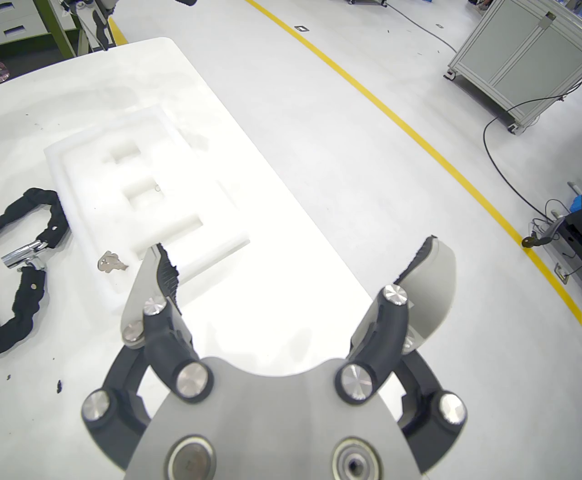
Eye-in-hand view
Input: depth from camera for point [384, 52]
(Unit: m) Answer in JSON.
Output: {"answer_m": 2.070}
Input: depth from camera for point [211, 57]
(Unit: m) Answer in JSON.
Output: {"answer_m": 1.536}
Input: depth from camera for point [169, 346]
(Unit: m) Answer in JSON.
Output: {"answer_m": 0.069}
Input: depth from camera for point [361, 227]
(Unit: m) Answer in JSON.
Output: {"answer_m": 1.130}
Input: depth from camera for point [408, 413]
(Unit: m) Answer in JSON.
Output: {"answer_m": 0.070}
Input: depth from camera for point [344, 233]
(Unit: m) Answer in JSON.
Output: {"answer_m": 1.096}
